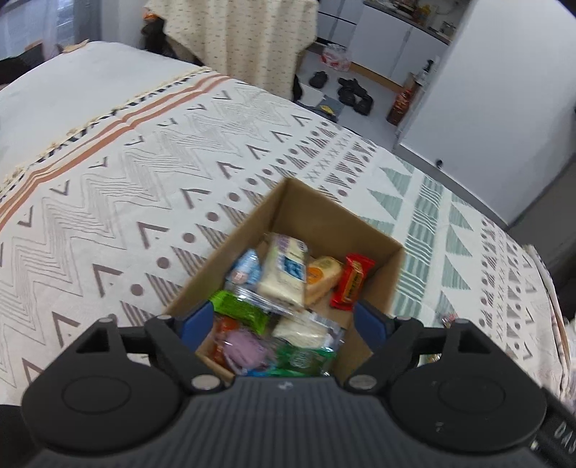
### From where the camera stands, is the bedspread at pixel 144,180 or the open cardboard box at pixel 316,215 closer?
Going with the open cardboard box.

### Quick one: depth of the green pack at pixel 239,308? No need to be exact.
It's 25cm away.

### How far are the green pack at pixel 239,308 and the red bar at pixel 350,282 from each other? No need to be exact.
Around 13cm, point to point.

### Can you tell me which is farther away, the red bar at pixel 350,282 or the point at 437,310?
It would be the point at 437,310.

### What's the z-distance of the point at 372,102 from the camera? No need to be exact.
Estimated at 163cm.

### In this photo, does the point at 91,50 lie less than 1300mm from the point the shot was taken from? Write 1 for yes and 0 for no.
1

